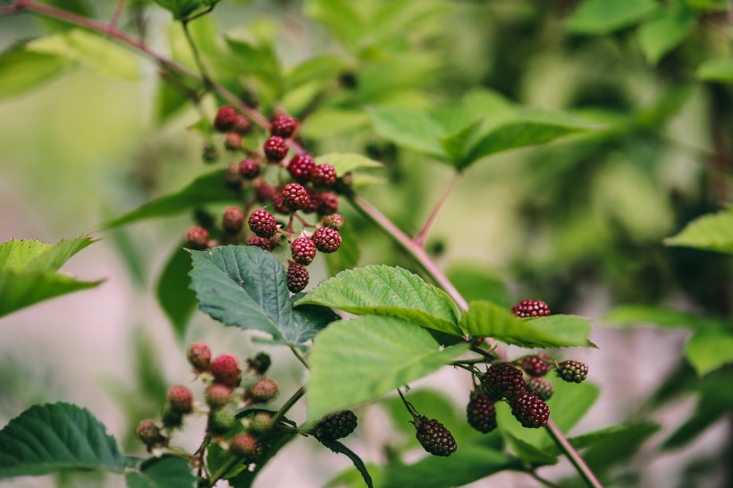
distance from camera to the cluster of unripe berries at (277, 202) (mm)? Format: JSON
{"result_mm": 437}
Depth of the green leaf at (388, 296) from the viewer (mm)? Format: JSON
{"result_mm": 391}
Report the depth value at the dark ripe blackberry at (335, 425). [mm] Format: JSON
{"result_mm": 382}
